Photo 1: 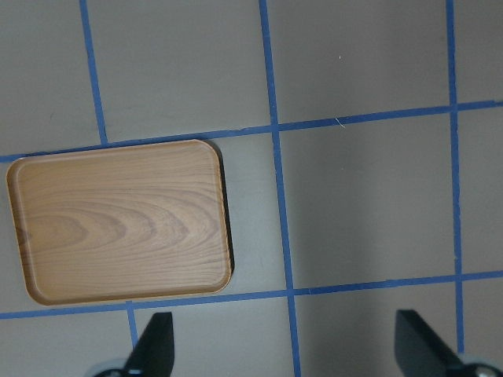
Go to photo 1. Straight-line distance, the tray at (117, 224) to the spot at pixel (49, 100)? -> 20 cm
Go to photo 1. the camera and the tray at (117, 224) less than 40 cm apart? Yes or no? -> no
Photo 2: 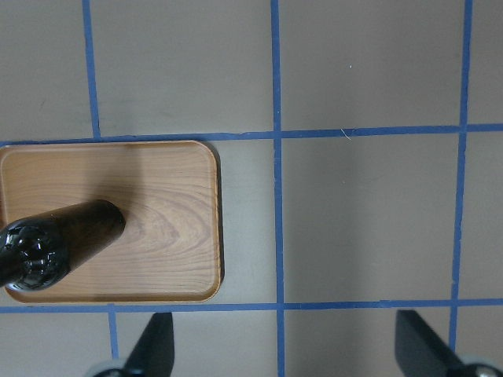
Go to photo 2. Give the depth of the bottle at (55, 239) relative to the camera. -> 35 cm
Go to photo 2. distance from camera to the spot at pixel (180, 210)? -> 50 cm
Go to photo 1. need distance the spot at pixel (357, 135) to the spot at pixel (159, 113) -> 28 cm
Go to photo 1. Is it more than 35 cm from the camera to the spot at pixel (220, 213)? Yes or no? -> yes
